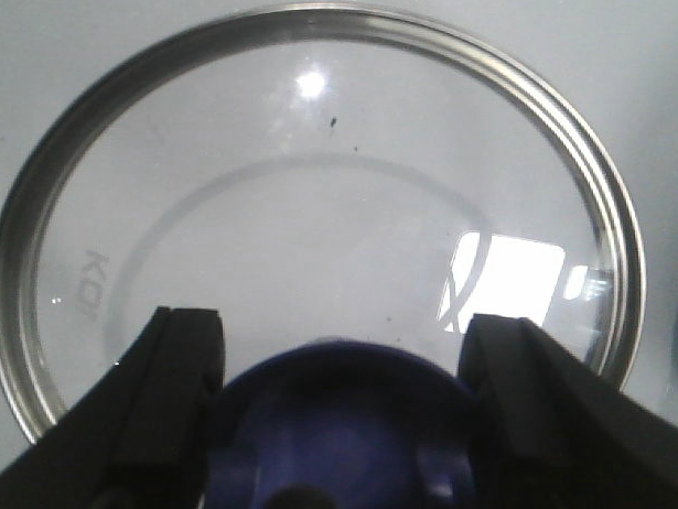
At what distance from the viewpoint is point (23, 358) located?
0.159m

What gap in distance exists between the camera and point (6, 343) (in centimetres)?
15.7

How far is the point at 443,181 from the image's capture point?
0.679 feet

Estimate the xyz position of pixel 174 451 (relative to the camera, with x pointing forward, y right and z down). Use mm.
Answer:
(76, -23, 27)

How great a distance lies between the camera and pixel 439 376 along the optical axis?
0.098m

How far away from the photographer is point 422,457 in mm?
98

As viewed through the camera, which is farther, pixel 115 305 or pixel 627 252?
pixel 115 305

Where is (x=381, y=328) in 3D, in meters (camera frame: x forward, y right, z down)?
(0.224, 0.018, 0.031)

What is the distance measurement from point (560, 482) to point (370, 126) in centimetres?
14.5

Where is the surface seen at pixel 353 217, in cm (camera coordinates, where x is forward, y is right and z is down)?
(21.0, 0.6, -1.4)

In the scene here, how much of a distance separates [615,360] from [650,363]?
84 millimetres

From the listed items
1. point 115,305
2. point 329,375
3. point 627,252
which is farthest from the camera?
point 115,305

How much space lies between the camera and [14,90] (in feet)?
0.624

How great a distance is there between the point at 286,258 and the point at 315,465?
12.2 centimetres

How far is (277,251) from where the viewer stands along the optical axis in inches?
8.35

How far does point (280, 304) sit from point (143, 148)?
0.079 meters

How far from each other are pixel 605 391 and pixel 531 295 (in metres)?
0.143

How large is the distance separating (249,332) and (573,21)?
169 millimetres

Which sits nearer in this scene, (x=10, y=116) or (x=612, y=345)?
(x=612, y=345)

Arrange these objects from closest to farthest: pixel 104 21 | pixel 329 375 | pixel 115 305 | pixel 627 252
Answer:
pixel 329 375 → pixel 627 252 → pixel 104 21 → pixel 115 305

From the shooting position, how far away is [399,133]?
201mm

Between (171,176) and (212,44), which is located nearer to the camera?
(212,44)

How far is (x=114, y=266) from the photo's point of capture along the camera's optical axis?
21.0cm
